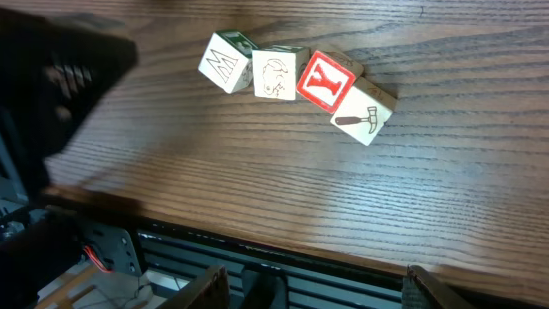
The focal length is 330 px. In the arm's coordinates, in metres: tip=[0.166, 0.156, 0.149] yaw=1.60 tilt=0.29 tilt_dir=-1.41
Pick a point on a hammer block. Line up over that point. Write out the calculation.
Hammer block: at (367, 108)
Going straight down, the gripper lands at: (373, 130)
Error right in the image ≈ -0.005 m
Error up in the image ≈ 0.014 m
Image right, in the arm's axes = (cos(yaw), sin(yaw)) = (cos(1.60), sin(1.60)) = (-0.029, 1.000)
Image up, in the arm's axes = (-sin(yaw), cos(yaw)) = (-1.000, -0.029)
Move = error right × image right + error up × image up = -0.005 × (-0.029, 1.000) + 0.014 × (-1.000, -0.029) = (-0.014, -0.005) m
Goal = tip + move = (0.166, 0.156) + (-0.014, -0.005) = (0.152, 0.151) m
Length of the move = √((-0.014)² + (-0.005)²) = 0.015 m
Lined up before the move (within 0.02 m)? 0.015 < 0.02, so yes
